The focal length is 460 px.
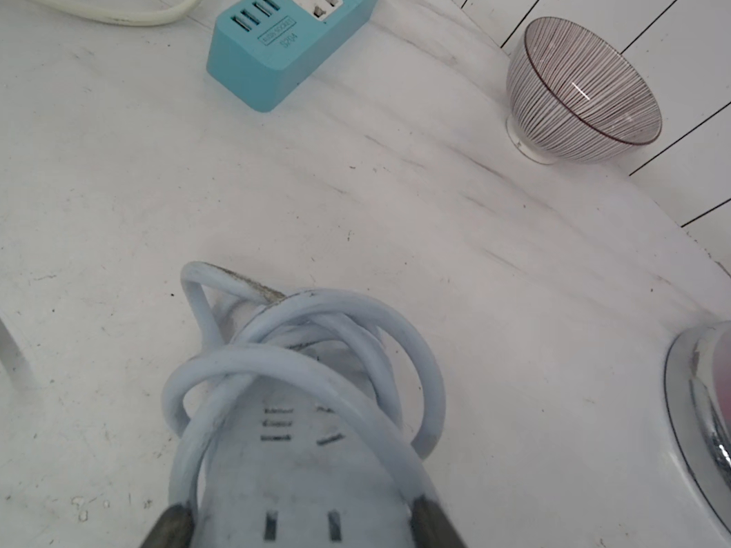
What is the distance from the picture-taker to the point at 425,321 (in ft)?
0.857

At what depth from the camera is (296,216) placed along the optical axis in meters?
0.251

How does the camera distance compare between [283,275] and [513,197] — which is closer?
[283,275]

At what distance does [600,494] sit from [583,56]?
290 millimetres

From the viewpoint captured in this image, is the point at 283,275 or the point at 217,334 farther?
the point at 283,275

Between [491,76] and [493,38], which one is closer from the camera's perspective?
[491,76]

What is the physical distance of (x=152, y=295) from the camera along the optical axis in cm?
19.6

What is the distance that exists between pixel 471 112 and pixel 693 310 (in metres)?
0.211

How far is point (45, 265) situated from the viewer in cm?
17.9

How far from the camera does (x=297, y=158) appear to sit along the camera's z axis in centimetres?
26.9

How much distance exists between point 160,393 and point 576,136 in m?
0.289

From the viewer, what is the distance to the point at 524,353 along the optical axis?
0.933 feet

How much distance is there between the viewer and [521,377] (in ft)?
0.905

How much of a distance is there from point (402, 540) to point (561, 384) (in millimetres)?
230

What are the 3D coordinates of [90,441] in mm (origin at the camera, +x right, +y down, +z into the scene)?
(-104, 59, 162)

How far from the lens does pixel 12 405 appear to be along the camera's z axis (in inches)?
6.10

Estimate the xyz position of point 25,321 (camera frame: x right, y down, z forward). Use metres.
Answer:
(-0.135, 0.018, 0.167)
